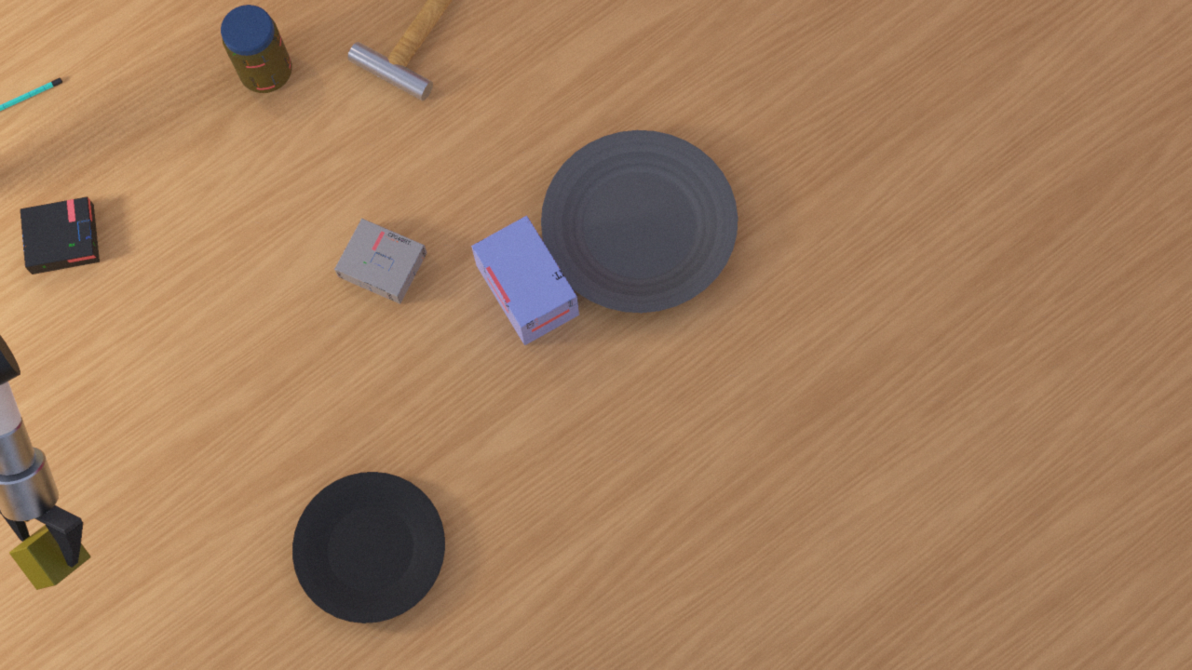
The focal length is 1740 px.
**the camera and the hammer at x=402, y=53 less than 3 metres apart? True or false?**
true

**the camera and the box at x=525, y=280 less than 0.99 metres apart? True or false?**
false

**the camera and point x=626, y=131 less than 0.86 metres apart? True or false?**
false

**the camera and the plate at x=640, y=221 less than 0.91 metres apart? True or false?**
false

